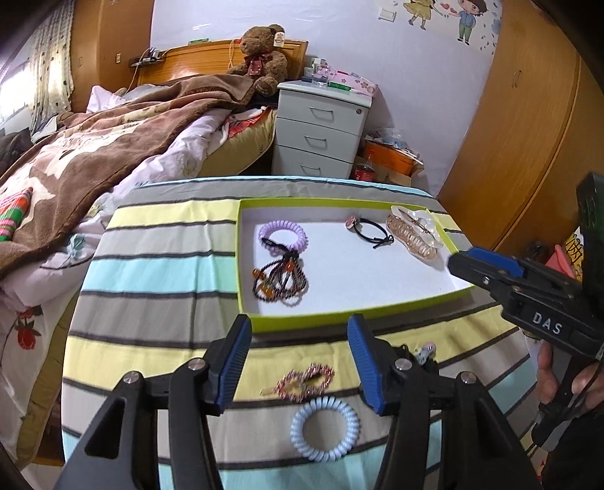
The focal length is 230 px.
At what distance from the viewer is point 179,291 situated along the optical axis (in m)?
0.203

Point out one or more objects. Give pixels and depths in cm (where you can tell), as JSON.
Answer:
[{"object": "beaded black tie", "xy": [279, 281]}, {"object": "purple coil hair tie", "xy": [283, 235]}, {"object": "blue coil tie", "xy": [324, 428]}, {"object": "pink glitter clip", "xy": [304, 381], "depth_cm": 16.6}, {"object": "brown blanket", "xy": [94, 151]}, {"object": "green-rimmed white tray", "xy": [298, 324], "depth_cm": 18.6}]

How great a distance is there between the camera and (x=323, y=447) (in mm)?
134

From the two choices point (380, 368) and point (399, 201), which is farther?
point (399, 201)

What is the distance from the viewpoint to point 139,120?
2.370 feet

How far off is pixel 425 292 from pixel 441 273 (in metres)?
0.052

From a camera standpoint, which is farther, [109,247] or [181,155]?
[181,155]

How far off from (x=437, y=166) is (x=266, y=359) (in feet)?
5.027

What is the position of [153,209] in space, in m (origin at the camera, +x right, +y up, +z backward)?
(-0.204, 0.071, -0.275)

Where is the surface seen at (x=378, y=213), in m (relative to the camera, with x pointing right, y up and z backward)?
(0.113, 0.065, -0.311)

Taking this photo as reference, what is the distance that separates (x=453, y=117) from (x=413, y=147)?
35.0 cm

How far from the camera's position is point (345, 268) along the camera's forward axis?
0.826ft

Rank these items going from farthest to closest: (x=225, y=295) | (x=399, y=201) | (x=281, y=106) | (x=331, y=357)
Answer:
(x=281, y=106), (x=399, y=201), (x=225, y=295), (x=331, y=357)

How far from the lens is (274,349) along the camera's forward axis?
18.4 centimetres

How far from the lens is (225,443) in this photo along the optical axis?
0.126 metres

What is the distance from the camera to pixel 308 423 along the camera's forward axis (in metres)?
0.146

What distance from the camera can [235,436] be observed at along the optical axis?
0.430 ft

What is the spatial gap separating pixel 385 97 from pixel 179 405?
148.2 centimetres
